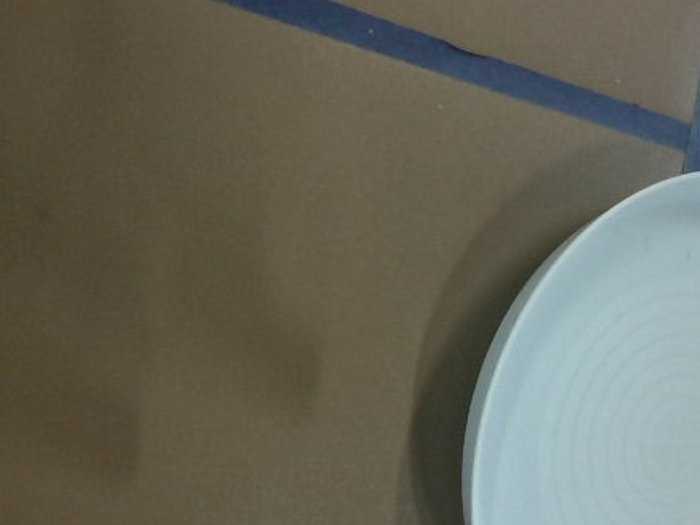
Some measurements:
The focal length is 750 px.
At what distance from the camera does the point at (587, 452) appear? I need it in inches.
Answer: approximately 9.5 inches
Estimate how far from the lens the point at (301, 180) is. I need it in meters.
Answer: approximately 0.202 meters
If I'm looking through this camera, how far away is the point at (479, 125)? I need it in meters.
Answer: approximately 0.221 meters
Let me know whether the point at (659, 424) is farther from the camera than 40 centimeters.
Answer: nope
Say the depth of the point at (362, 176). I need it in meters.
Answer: approximately 0.208 meters
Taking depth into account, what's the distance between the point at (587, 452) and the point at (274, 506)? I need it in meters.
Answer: approximately 0.104 meters
